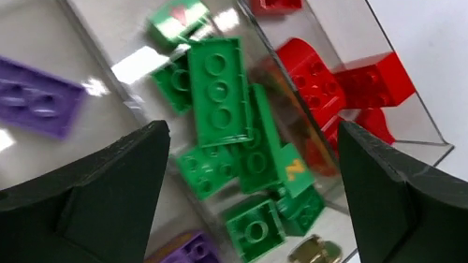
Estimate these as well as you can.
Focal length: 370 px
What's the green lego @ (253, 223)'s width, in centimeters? 3.3
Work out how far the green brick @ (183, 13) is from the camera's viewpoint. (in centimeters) 21.7
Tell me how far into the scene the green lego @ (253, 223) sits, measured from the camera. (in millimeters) 232
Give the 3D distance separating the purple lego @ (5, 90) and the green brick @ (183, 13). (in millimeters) 102
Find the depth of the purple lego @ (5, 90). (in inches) 7.4
